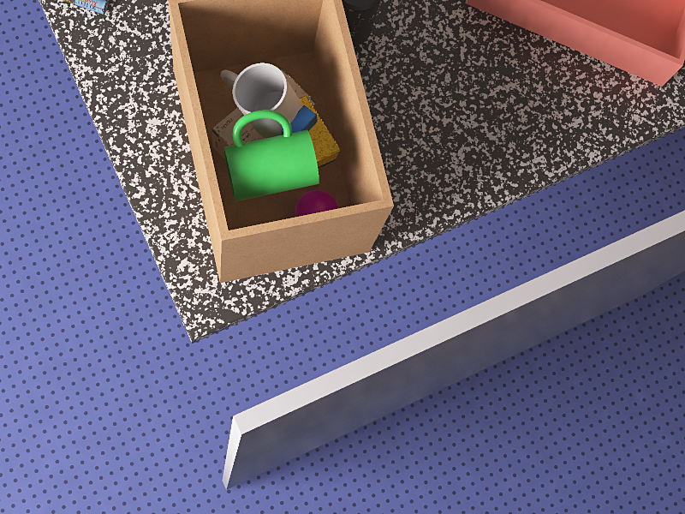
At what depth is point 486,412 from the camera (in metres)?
2.419

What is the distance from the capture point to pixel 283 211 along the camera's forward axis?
155.6 centimetres

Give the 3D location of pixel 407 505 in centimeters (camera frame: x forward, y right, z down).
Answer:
(235.6, 12.9, 49.7)

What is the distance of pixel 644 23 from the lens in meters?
1.680

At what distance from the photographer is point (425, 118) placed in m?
1.612

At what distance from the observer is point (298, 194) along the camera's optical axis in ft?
5.131

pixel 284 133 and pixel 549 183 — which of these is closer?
pixel 284 133

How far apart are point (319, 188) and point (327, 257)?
100 millimetres

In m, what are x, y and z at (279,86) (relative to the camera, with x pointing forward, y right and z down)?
(1.449, -0.077, -0.210)

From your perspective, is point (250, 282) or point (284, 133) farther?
point (250, 282)

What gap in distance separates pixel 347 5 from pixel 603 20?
0.400m

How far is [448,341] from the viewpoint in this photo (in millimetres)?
1245

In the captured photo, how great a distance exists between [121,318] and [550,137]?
3.590ft

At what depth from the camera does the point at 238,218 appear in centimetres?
154.7

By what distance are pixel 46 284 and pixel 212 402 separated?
0.412 metres

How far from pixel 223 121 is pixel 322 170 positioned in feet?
0.514

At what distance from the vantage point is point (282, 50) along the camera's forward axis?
5.207 feet

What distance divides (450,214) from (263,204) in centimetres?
25.2

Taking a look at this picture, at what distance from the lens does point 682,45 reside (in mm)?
1605

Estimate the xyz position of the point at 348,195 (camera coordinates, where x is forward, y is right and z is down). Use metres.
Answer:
(1.570, 0.007, -0.082)

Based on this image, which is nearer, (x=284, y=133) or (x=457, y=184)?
(x=284, y=133)
